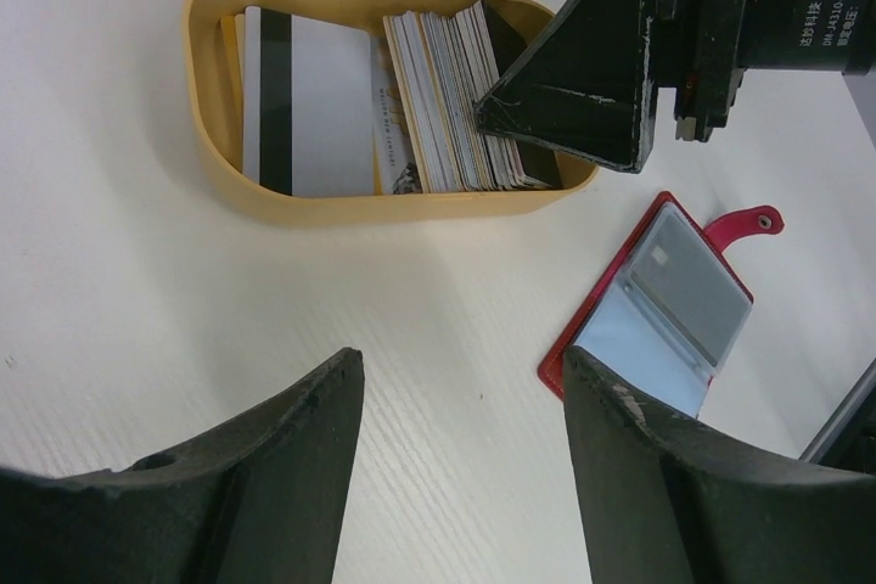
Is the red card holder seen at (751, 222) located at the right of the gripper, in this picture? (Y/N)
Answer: Y
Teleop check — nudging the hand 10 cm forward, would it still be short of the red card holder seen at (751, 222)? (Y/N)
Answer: Y
